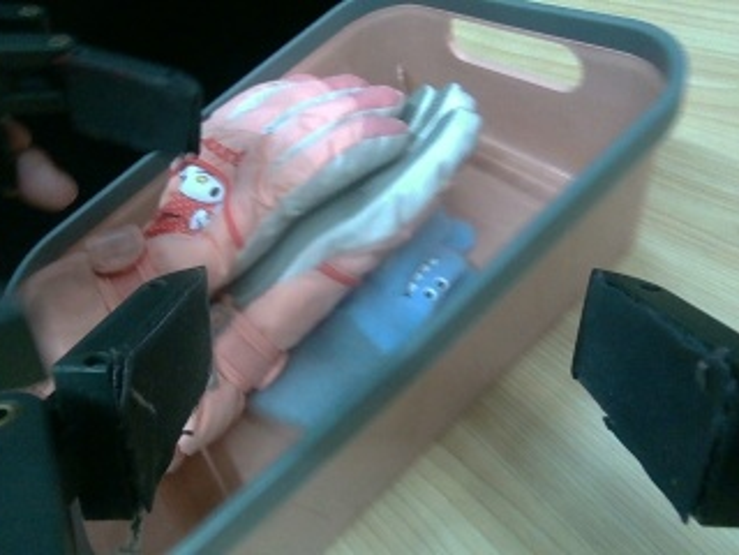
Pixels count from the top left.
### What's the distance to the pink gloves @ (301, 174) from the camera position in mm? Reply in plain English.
The pink gloves @ (301, 174) lies at roughly 193 millimetres from the camera.

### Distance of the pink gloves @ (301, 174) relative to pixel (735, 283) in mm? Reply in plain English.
From pixel (735, 283) to the pink gloves @ (301, 174) it is 184 millimetres.

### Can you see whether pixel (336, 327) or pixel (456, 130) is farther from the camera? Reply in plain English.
As for pixel (336, 327) and pixel (456, 130), the farther away is pixel (336, 327).

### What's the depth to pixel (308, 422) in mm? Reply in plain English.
Seen from the camera, pixel (308, 422) lies at a depth of 195 millimetres.

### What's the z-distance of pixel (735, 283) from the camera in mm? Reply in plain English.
In this image, the depth of pixel (735, 283) is roughly 215 millimetres.

